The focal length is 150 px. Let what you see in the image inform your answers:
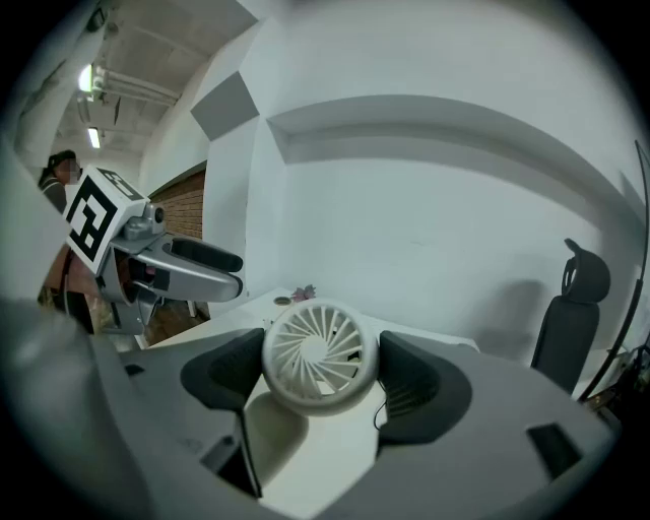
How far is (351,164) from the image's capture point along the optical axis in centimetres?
52.7

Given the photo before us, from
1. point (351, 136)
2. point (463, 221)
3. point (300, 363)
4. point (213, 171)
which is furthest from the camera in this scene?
point (213, 171)

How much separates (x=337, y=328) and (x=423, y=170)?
1.941ft

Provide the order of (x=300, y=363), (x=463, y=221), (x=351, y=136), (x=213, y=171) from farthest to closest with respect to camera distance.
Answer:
(x=213, y=171) → (x=351, y=136) → (x=463, y=221) → (x=300, y=363)

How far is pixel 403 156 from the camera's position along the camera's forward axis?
0.450 m

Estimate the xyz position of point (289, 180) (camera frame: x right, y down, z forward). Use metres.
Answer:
(-0.156, -0.346, 0.643)

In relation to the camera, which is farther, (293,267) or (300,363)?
(293,267)

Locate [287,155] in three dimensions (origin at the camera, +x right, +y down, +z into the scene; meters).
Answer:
(-0.170, -0.469, 0.629)

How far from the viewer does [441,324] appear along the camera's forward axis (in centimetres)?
47.4

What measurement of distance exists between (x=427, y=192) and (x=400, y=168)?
4.91 inches

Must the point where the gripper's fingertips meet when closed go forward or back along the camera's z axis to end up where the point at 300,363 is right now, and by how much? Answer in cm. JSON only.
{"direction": "back", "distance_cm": 4.3}

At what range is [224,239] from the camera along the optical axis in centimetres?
60.4

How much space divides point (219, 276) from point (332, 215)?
52.2cm

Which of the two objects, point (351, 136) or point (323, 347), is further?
point (351, 136)

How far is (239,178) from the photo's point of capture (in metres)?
0.522

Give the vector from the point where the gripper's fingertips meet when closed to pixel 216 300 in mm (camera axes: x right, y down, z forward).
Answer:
(-87, -15, 9)

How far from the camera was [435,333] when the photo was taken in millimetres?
421

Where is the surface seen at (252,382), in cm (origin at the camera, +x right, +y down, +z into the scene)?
(-3.8, 6.7, 6.4)

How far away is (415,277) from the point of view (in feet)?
1.632

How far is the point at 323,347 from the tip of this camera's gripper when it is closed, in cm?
4.2

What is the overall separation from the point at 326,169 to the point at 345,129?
0.608 ft

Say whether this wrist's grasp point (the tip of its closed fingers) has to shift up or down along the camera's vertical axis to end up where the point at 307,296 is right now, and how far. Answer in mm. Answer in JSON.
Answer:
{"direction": "down", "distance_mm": 73}

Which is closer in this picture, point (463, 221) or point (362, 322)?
point (362, 322)

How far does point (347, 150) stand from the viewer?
0.524 meters

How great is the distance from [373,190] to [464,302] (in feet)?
1.740

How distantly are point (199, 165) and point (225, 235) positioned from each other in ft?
2.360

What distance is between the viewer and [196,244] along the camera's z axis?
6.47 inches
